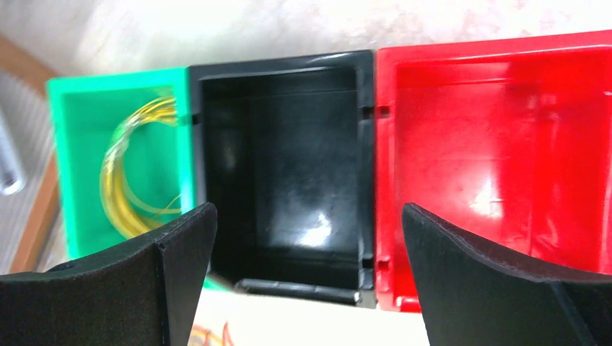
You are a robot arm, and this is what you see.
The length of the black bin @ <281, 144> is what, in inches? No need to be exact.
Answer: roughly 7 inches
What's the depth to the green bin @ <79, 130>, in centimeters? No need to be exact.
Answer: roughly 24 centimeters
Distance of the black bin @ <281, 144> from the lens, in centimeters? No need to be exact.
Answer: roughly 27 centimeters
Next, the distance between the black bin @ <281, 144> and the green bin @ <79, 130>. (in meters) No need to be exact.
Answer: roughly 0.16 meters
